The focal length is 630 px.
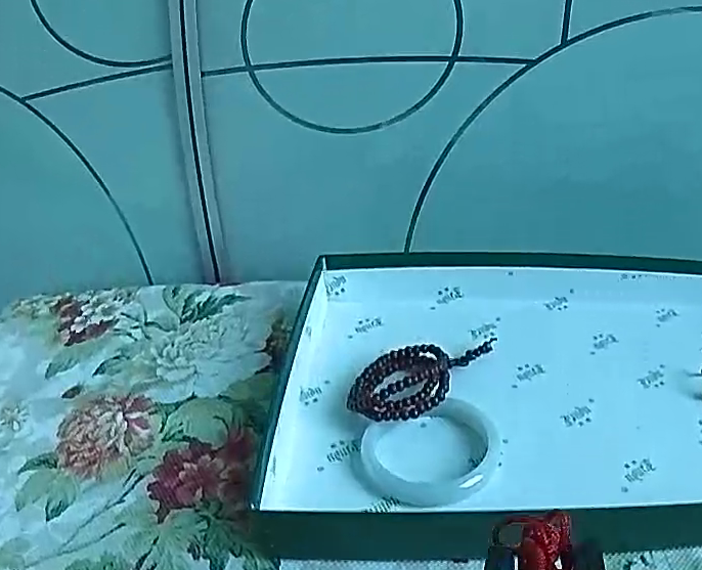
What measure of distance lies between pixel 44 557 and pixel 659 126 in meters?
0.47

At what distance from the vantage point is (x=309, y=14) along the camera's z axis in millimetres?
408

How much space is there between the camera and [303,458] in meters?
0.31

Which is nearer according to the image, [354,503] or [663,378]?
[354,503]

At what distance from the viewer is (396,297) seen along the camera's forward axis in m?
0.43

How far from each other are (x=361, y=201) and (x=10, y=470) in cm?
30.8

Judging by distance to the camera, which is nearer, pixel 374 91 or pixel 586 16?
pixel 586 16

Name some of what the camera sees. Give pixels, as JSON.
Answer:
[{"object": "dark red bead bracelet", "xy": [400, 379]}, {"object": "green tray", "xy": [588, 526]}, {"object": "pale jade bangle", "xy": [431, 456]}]

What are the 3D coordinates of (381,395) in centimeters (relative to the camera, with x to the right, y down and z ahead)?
(1.5, 5.6, 32.0)

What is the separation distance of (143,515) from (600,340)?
0.29 m

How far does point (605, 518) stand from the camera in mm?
225

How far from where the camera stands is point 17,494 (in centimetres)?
31.6

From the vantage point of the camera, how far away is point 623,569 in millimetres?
235

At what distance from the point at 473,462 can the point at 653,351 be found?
0.495 feet

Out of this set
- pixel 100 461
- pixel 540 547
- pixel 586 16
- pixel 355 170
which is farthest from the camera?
pixel 355 170

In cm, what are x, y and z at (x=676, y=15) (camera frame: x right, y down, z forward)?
(20.3, -19.6, 36.1)

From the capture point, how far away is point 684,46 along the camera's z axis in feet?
1.22

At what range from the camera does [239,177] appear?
0.48 metres
